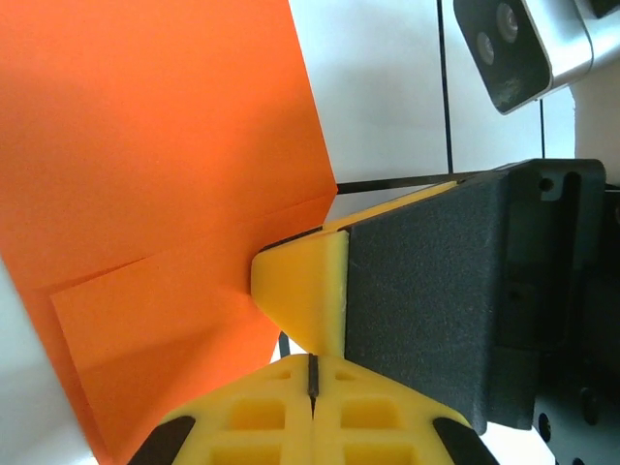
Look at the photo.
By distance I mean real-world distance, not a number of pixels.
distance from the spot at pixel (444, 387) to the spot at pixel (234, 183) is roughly 8 centimetres
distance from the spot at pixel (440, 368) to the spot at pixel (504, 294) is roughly 2 centimetres
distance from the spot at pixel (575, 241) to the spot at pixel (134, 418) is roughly 11 centimetres
